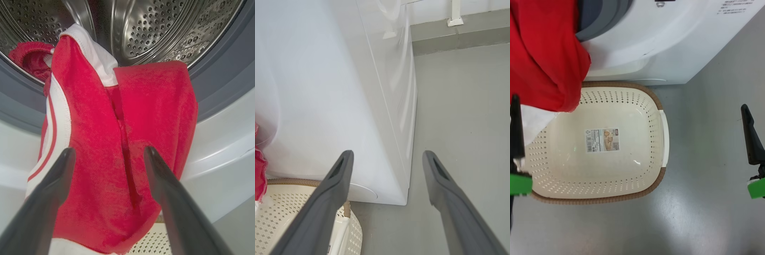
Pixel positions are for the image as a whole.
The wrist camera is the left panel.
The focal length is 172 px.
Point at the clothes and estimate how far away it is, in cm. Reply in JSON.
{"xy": [109, 141], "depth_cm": 17.6}
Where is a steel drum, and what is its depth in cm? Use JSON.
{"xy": [151, 28], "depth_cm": 42.6}
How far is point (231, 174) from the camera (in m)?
0.238
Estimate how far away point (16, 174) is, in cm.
21.5
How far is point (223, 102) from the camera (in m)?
0.169
